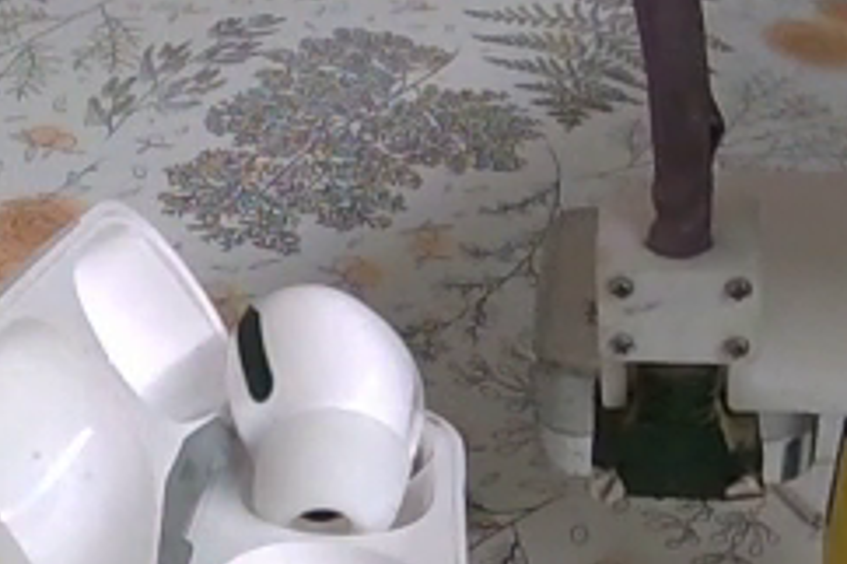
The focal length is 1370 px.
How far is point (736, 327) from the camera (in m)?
0.181
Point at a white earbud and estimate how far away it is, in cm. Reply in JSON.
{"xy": [323, 383], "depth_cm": 10.3}
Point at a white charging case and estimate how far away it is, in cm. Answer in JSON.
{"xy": [50, 534], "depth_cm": 7.7}
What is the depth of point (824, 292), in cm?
18.5
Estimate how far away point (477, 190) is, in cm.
44.3
